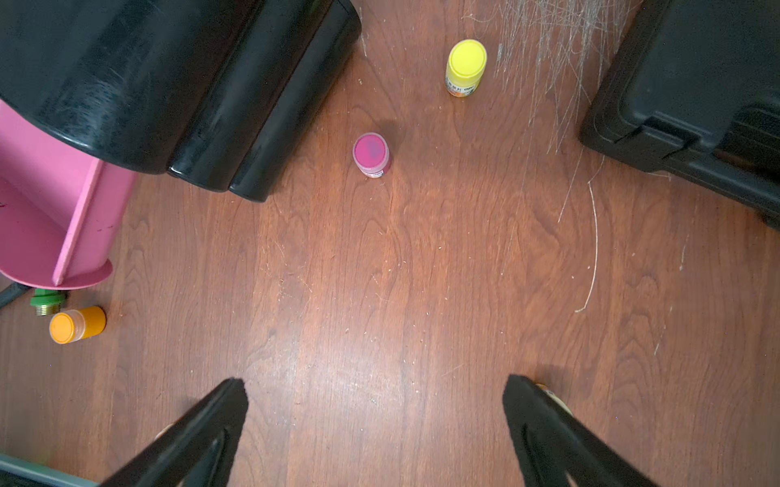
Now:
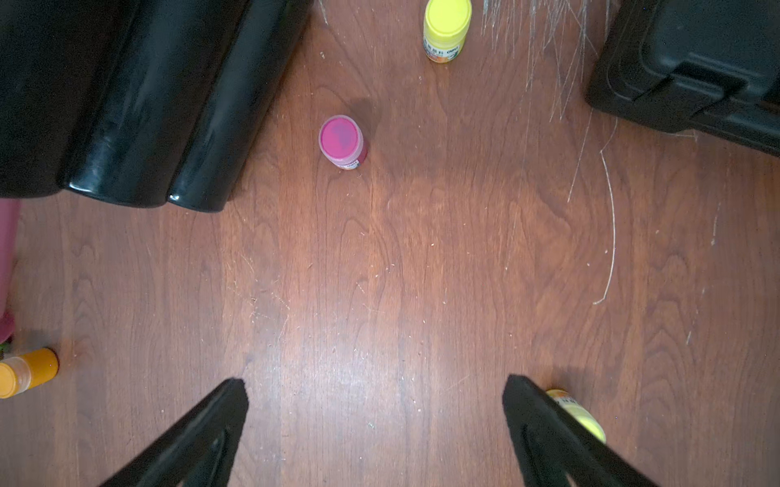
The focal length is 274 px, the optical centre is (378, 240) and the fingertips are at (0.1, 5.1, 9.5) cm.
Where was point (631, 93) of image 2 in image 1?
[612, 137]
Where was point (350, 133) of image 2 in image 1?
[379, 147]
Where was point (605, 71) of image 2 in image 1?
[592, 117]
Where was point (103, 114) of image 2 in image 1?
[202, 118]
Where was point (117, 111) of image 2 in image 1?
[211, 117]
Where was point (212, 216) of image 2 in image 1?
[254, 206]
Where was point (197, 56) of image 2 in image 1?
[269, 80]
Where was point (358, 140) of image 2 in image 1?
[385, 154]
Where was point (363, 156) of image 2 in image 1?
[387, 168]
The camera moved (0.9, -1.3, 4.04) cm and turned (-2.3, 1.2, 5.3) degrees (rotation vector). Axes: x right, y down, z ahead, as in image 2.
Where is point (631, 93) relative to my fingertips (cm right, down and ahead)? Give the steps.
Match in image 1: (612, 137)
Lens distortion: small
Corrected for the turn = (612, 137) rotated by (2.3, -1.2, -5.3) degrees = (595, 105)
Disparity in x = 595 - 631 = -36 px
Pixels from centre = 595 - 378 = 217 px
Depth = (focal length · move right - pixels from centre · move ahead) / disparity = (274 · 0.9 - 217 · 4.04) / (-36) = (246.6 - 876.68) / (-36) = -630.08 / (-36) = 17.5 cm
Right of the camera ≈ 16.2 cm
Down from the camera ≈ -8.8 cm
From the fingertips = (right, down, depth) - fingertips = (16.2, -8.8, 17.5) - (0.1, 5.1, 9.5) = (16.1, -13.9, 8.0) cm
Would closing now pinch that exact spot? no
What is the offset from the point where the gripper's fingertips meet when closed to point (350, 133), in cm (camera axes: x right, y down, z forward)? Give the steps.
Match in image 1: (379, 147)
Lens distortion: small
Corrected for the turn = (379, 147) rotated by (2.3, -1.2, -5.3) degrees = (364, 135)
Disparity in x = 364 - 350 = 14 px
Pixels from centre = 364 - 378 = -14 px
Depth = (focal length · move right - pixels from centre · move ahead) / disparity = (274 · 0.9 - (-14) · 4.04) / 14 = (246.6 - (-56.56)) / 14 = 303.16 / 14 = 21.7 cm
Right of the camera ≈ -2.3 cm
Down from the camera ≈ -7.9 cm
From the fingertips = (right, down, depth) - fingertips = (-2.3, -7.9, 21.7) - (0.1, 5.1, 9.5) = (-2.4, -13.0, 12.2) cm
Would closing now pinch that exact spot? no
